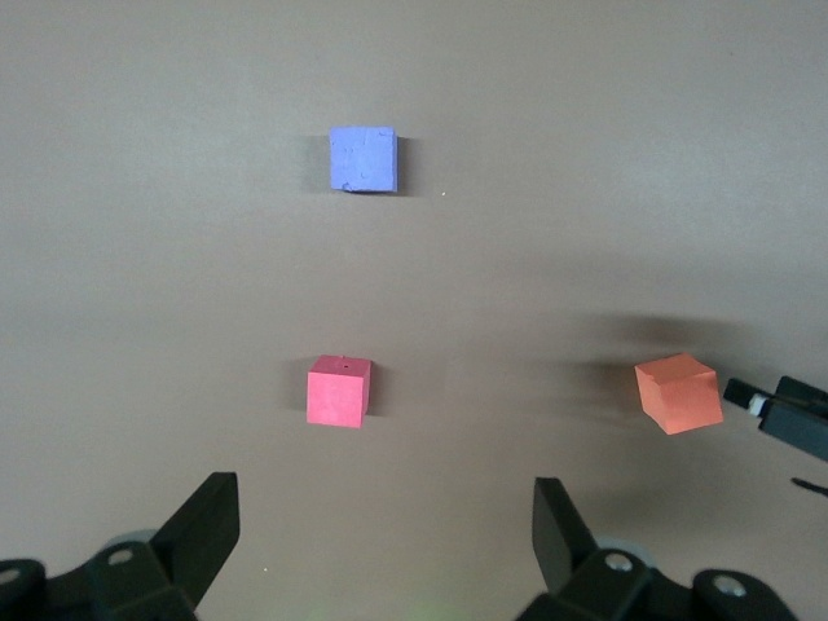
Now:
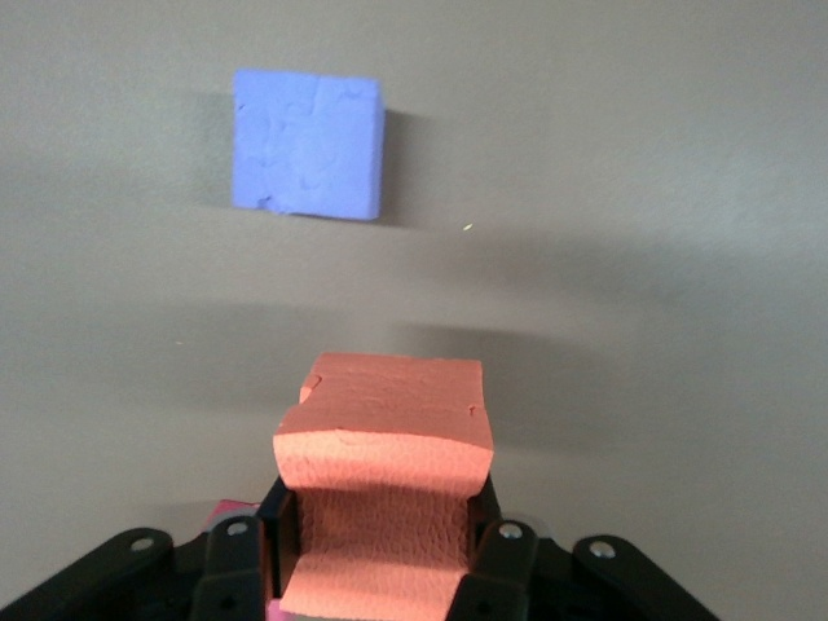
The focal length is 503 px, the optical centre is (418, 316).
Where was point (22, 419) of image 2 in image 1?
[215, 315]
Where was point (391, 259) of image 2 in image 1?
[405, 213]
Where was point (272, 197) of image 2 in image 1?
[348, 183]
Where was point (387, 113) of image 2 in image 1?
[399, 139]
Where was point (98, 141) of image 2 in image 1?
[254, 164]
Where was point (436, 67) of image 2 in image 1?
[421, 114]
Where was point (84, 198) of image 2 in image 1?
[247, 194]
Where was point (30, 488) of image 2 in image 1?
[219, 354]
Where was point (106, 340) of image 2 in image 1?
[259, 268]
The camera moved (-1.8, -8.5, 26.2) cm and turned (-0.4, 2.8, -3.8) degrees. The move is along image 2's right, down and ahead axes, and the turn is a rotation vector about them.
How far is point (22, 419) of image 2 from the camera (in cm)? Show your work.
Same point in image 1: (215, 315)
Lens distortion: small
Corrected for the turn = (215, 315) rotated by (0.4, -2.8, 3.8) degrees = (186, 297)
Shift in x = 186 - 22 = 164 px
Pixels from centre = 186 - 418 = -232 px
Depth = (focal length · move right - pixels from centre · move ahead) / shift = (503 · (-1.8) - (-232) · 26.2) / 164 = (-905.4 - (-6078.4)) / 164 = 5173 / 164 = 31.5 cm
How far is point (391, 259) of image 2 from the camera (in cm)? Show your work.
Same point in image 1: (405, 213)
Lens distortion: small
Corrected for the turn = (405, 213) rotated by (0.4, -2.8, 3.8) degrees = (387, 208)
Shift in y = 208 - 259 = -51 px
Pixels from centre = 208 - 316 = -108 px
Depth = (focal length · move down - pixels from centre · move ahead) / shift = (503 · (-8.5) - (-108) · 26.2) / (-51) = (-4275.5 - (-2829.6)) / (-51) = -1445.9 / (-51) = 28.4 cm
